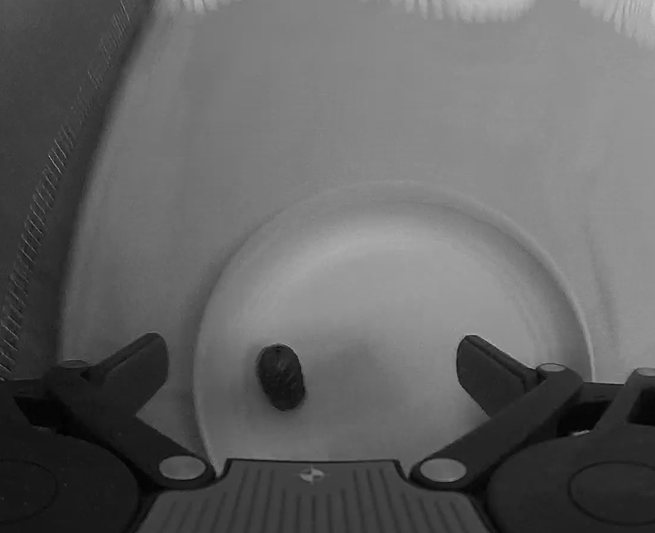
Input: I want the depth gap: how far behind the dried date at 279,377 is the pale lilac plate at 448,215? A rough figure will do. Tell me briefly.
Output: by 50 millimeters
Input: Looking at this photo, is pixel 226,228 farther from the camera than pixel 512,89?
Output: nope
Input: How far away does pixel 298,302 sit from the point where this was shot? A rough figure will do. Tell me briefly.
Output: Depth: 233 millimeters.
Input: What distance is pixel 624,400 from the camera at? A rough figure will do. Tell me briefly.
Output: Approximately 73 millimeters.
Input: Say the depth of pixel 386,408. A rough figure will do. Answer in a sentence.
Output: It's roughly 214 millimeters from the lens.
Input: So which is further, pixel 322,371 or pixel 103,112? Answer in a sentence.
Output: That would be pixel 103,112.
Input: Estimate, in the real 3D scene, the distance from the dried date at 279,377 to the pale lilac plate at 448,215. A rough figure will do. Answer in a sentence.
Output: The distance is about 130 millimeters.
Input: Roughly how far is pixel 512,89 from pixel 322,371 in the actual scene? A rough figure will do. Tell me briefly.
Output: roughly 269 millimeters
